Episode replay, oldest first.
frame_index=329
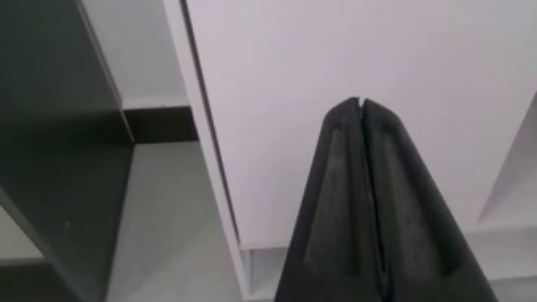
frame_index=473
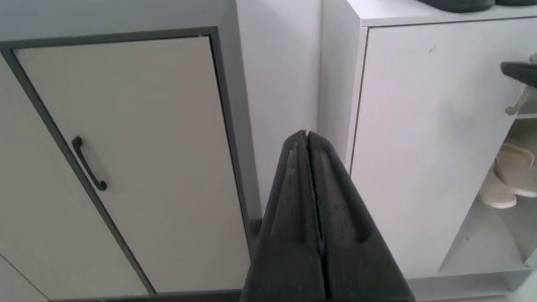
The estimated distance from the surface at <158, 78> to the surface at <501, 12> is 39.5 centimeters.
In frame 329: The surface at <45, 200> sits 48.1 centimeters from the camera.
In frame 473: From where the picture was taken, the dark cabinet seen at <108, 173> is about 49.4 centimeters away.
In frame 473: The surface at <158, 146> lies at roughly 46.5 centimeters from the camera.
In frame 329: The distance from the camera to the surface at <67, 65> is 54.6 centimeters.
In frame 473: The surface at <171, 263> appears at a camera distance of 65.0 centimeters.
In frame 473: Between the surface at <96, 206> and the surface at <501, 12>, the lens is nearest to the surface at <501, 12>.
